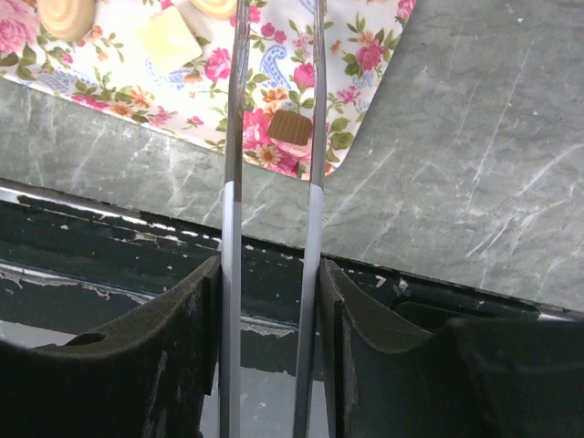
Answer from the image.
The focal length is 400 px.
Of the point at column 16, row 199 and the point at column 98, row 107, which sits deeper in the scene? I think the point at column 16, row 199.
Of the point at column 338, row 138 and the point at column 286, row 381, which sits deeper in the scene? I think the point at column 286, row 381.
How far off is the point at column 15, row 237 from whoever took this picture in cm? Round it. 28 centimeters, roughly.
The point at column 205, row 213 — depth in cm? Round it. The camera is 27 centimeters from the point at column 205, row 213.
What's the distance to the point at column 68, row 255 from the camera position in cm? Round it. It's 29 centimeters away.
What is the distance between the point at column 16, row 199 and the point at column 98, row 107, measured point to point in cm? Round it. approx 10 centimeters
